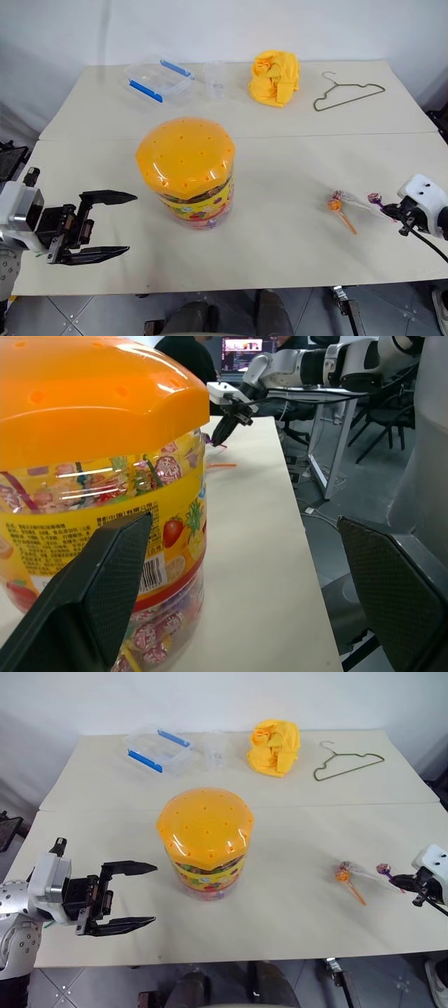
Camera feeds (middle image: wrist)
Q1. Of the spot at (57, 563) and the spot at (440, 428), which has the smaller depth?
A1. the spot at (57, 563)

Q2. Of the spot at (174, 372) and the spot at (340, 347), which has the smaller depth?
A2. the spot at (174, 372)

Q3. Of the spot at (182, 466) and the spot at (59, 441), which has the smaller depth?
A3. the spot at (59, 441)

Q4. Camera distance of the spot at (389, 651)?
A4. ~0.071 m

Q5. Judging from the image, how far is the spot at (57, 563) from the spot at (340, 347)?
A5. ~0.464 m

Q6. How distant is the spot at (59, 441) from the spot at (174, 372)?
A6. ~0.059 m

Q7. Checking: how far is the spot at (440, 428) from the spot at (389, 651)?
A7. ~0.253 m

